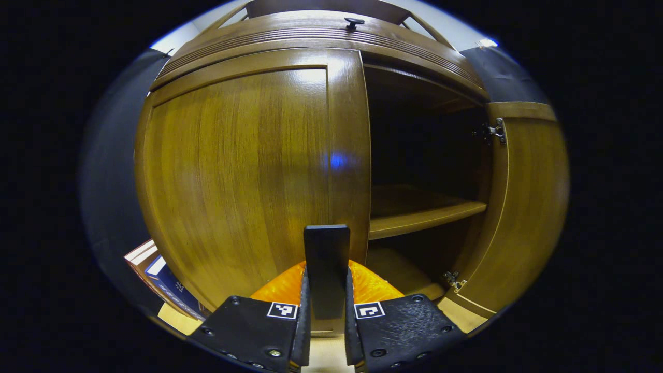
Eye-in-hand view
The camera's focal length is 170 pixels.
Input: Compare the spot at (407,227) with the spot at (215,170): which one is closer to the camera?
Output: The spot at (215,170).
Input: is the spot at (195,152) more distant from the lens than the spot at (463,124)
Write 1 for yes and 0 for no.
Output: 0
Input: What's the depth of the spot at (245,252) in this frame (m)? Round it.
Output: 0.15 metres.
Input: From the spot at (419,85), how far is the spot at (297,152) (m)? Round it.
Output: 0.19 metres.
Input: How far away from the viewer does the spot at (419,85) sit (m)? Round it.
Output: 0.16 metres.
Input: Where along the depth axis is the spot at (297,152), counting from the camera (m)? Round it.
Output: 0.13 metres.
